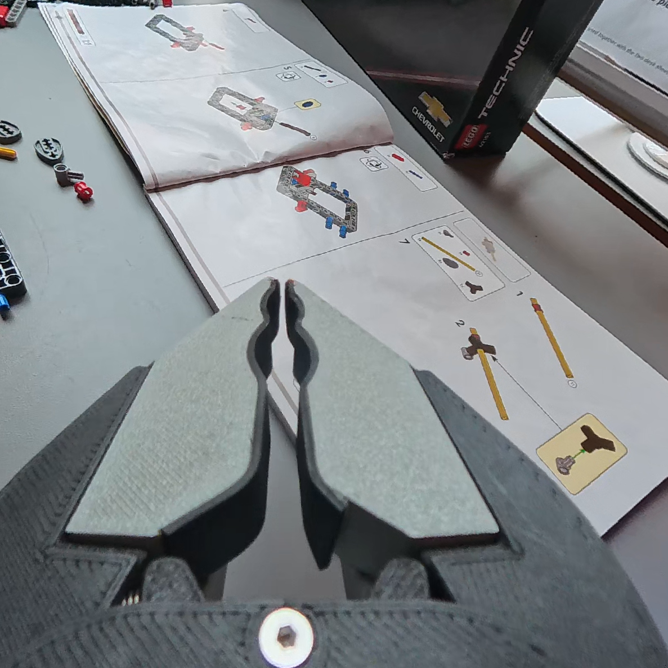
the surface at (178, 26) distance from viewpoint = 15.4 inches
lens-to-surface at (653, 21) distance = 13.0 inches
deeper object, the counter at pixel (95, 313) vs the manual at pixel (270, 149) = The manual
the surface at (610, 313) depth estimate = 11.7 inches
dist the counter at pixel (95, 313) to the manual at pixel (270, 149) = 6.4 inches
depth order the surface at (22, 234) vs the surface at (559, 537) - farther = The surface at (22, 234)
the surface at (413, 147) camera range = 14.2 inches
